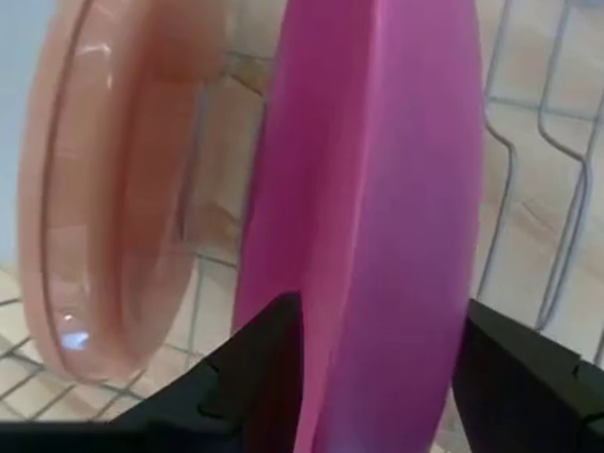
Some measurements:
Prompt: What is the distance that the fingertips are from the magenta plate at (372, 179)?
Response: 5.0 centimetres

